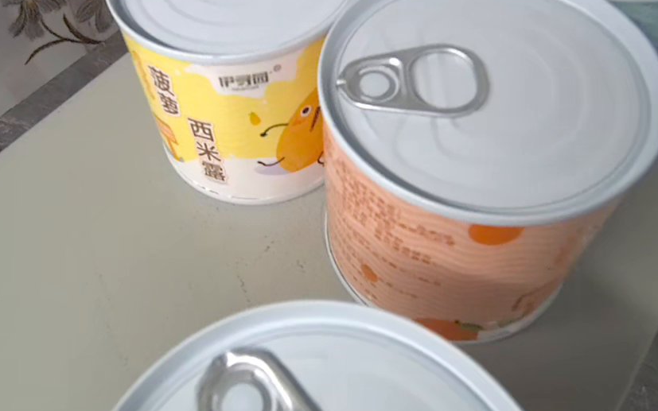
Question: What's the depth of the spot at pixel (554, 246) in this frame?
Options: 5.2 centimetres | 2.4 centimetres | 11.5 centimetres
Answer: 11.5 centimetres

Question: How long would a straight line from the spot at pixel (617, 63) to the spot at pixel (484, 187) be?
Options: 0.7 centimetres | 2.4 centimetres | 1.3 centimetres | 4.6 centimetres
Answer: 4.6 centimetres

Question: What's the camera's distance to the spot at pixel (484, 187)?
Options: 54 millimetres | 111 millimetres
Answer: 111 millimetres

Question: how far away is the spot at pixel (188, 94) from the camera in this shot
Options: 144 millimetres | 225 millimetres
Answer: 144 millimetres

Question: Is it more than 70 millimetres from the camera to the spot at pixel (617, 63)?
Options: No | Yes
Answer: Yes

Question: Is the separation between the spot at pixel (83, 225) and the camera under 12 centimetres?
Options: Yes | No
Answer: No

